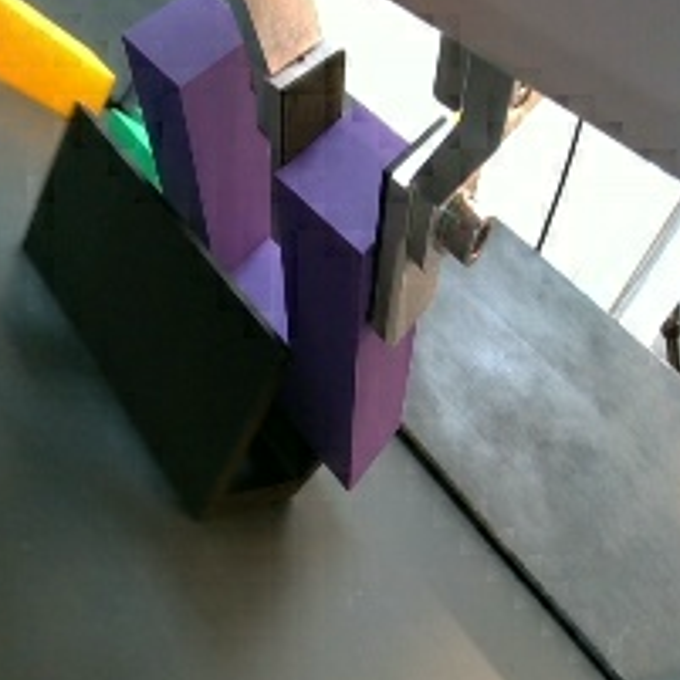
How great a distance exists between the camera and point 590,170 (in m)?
0.53

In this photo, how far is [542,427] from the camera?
38.6 centimetres

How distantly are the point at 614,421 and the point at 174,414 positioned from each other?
0.34m

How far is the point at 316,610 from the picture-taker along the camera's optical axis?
167mm

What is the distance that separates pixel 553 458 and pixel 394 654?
0.23m

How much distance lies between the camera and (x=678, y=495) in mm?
370

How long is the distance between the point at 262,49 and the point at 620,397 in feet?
1.22

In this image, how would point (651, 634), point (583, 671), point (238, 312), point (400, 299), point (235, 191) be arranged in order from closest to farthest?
point (400, 299) → point (238, 312) → point (235, 191) → point (583, 671) → point (651, 634)

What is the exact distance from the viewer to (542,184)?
55.8 cm

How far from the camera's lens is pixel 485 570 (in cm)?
30.5

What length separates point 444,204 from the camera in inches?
4.32

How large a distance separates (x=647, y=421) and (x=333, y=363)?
1.105 ft

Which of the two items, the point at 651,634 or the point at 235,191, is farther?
the point at 651,634

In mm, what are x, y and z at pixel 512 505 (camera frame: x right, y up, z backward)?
(114, -83, -354)

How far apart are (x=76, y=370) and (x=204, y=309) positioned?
4.8 cm

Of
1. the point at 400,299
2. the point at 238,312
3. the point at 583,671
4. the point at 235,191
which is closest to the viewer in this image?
the point at 400,299

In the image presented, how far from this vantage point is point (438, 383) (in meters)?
0.40

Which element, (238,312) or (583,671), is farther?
(583,671)

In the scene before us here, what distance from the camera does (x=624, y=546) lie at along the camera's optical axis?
0.35 m

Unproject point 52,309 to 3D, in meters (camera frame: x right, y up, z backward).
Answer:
(-0.104, 0.008, -0.187)

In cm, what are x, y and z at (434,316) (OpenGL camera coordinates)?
(7.5, 1.4, -42.7)

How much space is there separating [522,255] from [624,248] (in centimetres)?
11.4

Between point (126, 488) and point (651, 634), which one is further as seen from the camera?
point (651, 634)
